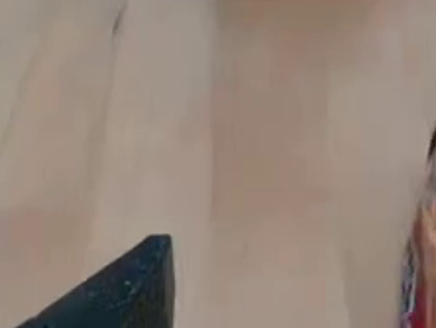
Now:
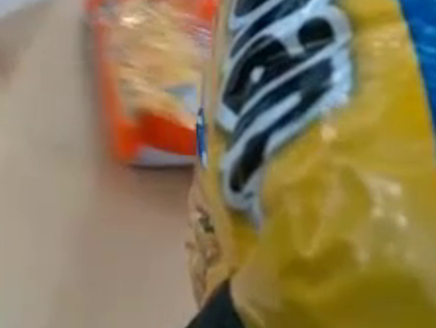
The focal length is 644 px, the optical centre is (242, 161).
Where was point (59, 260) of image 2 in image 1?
[203, 41]
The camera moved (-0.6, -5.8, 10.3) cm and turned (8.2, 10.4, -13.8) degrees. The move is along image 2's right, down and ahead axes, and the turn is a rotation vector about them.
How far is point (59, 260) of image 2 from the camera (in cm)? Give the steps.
Same point in image 1: (203, 41)
Lens distortion: small
Corrected for the turn = (203, 41) rotated by (-8.2, -10.4, 13.8) degrees = (105, 112)
Disparity in y = 112 - 260 = -148 px
Pixels from centre = 112 - 161 = -49 px
Depth = (focal length × move down - pixels from centre × move ahead) / disparity = (644 × (-5.8) - (-49) × 10.3) / (-148) = (-3735.2 - (-504.7)) / (-148) = -3230.5 / (-148) = 21.8 cm
